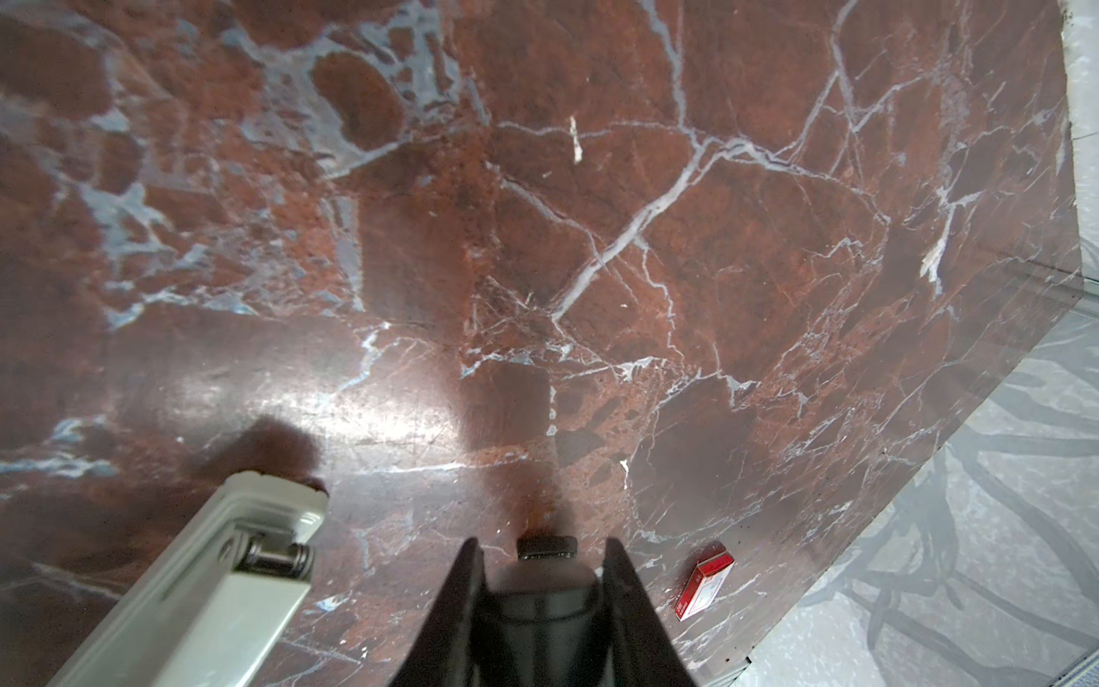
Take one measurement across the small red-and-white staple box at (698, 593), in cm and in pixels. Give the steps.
Actual size ≈ 7.4 cm
Edge pixels: (685, 618), (723, 549)
Size in the image = √((723 − 685)² + (618 − 549)²) = 79 px
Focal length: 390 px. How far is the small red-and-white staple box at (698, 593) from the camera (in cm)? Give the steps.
Distance from the camera = focal length × actual size / size in the image = 390 × 7.4 / 79 = 36.5 cm
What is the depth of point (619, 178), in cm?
13.0
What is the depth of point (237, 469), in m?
0.123
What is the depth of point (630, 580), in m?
0.077
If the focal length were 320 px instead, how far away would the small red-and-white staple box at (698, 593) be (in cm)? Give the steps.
Distance from the camera = focal length × actual size / size in the image = 320 × 7.4 / 79 = 30.0 cm
